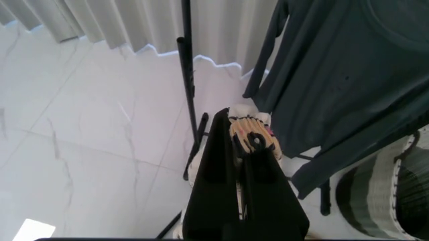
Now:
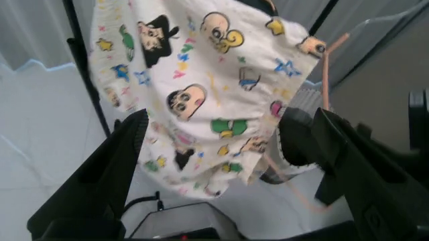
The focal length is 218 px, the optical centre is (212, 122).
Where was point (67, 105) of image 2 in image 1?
[167, 90]
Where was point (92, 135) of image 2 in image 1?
[182, 123]
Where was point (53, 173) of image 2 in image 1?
[144, 149]
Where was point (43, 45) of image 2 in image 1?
[159, 33]
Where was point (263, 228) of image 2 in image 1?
out of view
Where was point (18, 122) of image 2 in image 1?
[128, 98]
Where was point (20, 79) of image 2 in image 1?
[137, 60]
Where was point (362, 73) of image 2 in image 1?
out of view
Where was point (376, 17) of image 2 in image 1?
out of view
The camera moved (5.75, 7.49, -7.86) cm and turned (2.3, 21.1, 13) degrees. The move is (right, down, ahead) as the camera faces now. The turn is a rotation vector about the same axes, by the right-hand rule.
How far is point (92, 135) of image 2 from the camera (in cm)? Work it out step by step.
In image 1: (182, 123)
Lens distortion: small
Corrected for the turn = (182, 123) rotated by (-2.3, -21.1, -13) degrees = (94, 150)
Parallax in y = 150 − 135 = 15 px
Pixels from centre = 150 − 122 = 28 px
Depth = (focal length × move down − pixels from centre × move ahead) ÷ parallax = (218 × 7.49 − 28 × (-7.86)) ÷ 15 = (1632.82 − (-220.08)) ÷ 15 = 1852.9 ÷ 15 = 123.5 cm
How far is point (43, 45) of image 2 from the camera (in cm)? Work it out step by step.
In image 1: (159, 33)
Lens distortion: small
Corrected for the turn = (159, 33) rotated by (-2.3, -21.1, -13) degrees = (40, 53)
Parallax in y = 53 − 45 = 8 px, too small to triangulate
Depth by eye ≈ 126.5 cm
